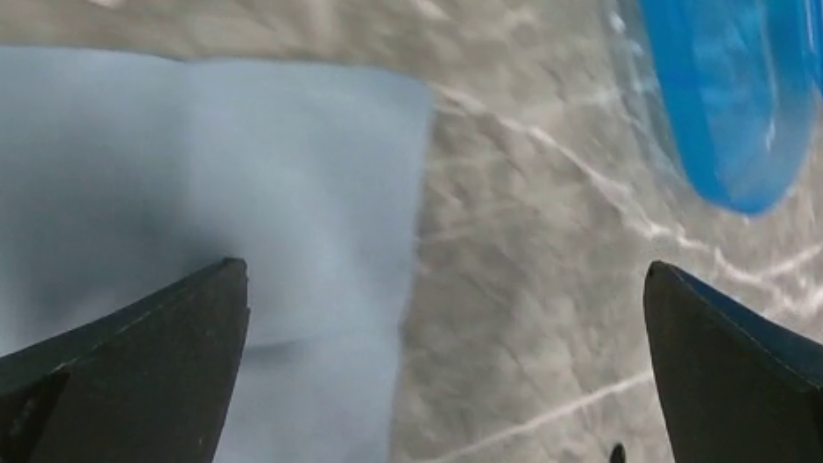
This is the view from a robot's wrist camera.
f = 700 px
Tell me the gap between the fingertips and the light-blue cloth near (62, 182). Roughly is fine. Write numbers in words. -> eight centimetres
